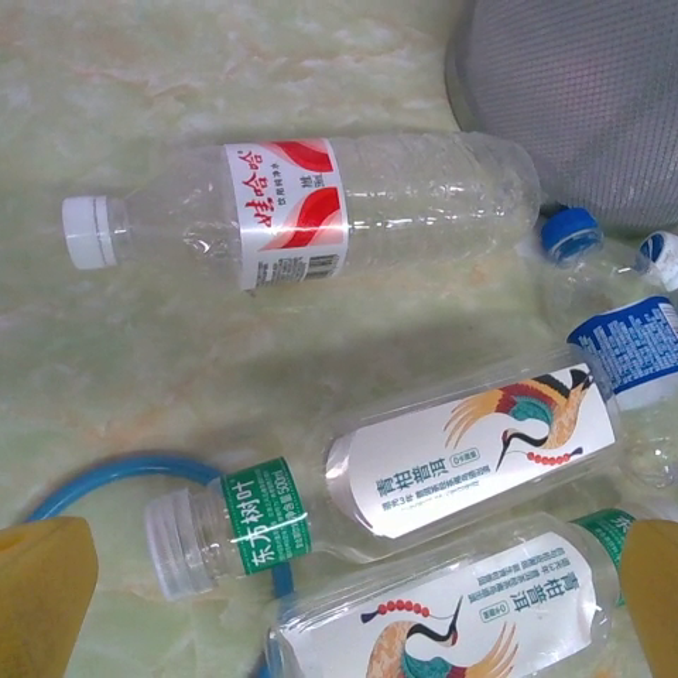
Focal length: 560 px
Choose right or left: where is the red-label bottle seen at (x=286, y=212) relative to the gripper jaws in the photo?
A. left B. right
A
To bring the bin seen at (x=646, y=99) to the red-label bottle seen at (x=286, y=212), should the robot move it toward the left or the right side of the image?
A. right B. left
B
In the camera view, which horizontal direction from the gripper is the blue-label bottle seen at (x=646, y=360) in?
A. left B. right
B
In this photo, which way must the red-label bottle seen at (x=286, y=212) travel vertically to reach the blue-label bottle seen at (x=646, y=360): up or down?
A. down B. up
A
